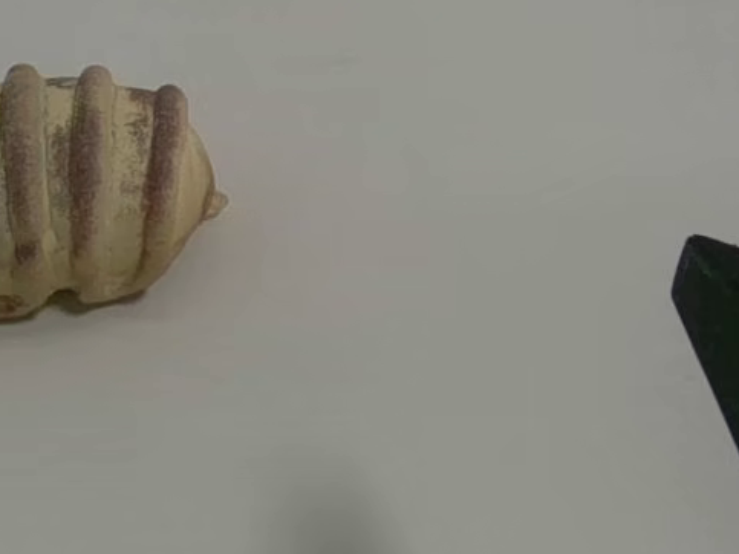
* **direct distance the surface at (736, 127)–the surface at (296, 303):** 0.143 m
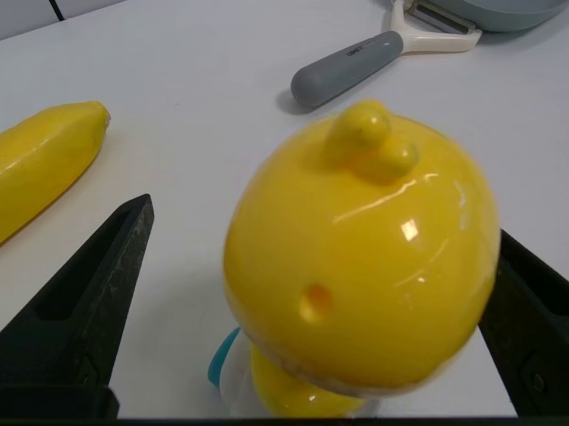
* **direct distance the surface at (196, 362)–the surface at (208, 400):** 0.015 m
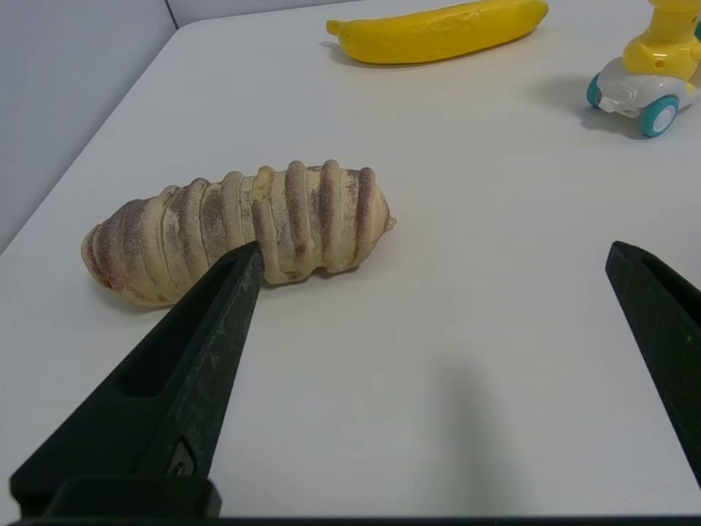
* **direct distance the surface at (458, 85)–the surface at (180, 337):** 0.344 m
